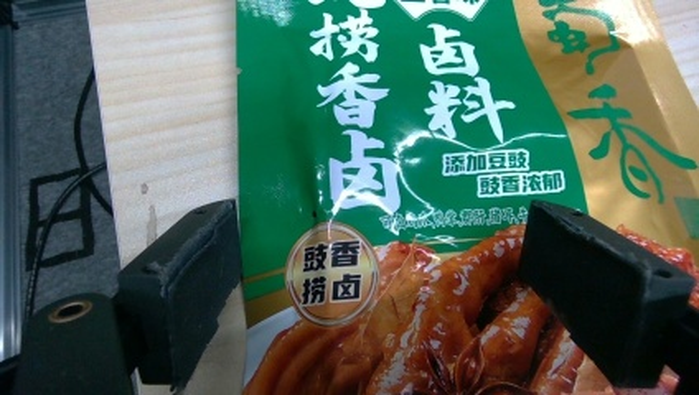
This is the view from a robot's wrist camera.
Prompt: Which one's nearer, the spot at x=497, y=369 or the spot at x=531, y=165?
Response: The spot at x=497, y=369

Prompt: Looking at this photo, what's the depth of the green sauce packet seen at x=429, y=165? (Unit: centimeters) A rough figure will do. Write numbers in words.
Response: Eleven centimetres

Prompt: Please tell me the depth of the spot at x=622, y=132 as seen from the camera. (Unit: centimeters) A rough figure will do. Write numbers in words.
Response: Twelve centimetres

